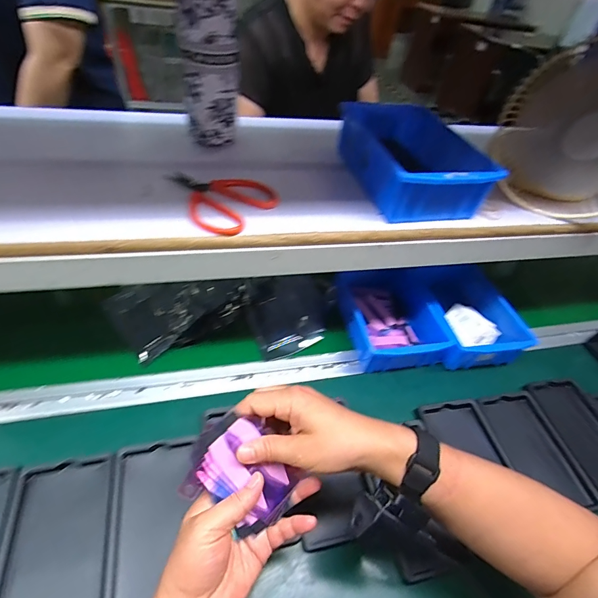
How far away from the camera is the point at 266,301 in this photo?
611 mm

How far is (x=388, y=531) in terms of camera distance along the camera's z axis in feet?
0.94

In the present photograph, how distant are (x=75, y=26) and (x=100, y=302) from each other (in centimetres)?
54.1

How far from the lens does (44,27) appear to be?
67.4 centimetres

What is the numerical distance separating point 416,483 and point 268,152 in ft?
1.41

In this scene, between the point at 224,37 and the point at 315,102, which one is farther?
the point at 315,102

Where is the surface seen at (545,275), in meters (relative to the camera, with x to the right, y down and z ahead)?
(0.538, -0.052, 0.801)

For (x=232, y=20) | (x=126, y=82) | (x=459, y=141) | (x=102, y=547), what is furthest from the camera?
(x=126, y=82)

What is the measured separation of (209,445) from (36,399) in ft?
0.97

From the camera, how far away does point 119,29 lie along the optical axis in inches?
83.96

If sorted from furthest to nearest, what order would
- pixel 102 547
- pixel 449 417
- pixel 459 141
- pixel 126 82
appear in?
1. pixel 126 82
2. pixel 449 417
3. pixel 459 141
4. pixel 102 547

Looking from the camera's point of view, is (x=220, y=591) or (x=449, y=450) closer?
(x=220, y=591)

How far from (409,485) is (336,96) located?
3.205 feet

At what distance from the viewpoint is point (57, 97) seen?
0.75 metres

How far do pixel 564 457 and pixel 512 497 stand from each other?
258 millimetres

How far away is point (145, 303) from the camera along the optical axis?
53.7cm

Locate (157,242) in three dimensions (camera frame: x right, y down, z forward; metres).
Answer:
(-0.135, -0.054, 0.351)

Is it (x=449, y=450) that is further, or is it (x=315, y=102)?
(x=315, y=102)

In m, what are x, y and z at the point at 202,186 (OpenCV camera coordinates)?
(-0.108, -0.125, 0.410)

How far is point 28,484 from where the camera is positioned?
0.38m

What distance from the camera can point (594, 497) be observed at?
0.45 meters

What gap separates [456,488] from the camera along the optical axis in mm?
304

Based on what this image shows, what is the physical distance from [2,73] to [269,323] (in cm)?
75.3
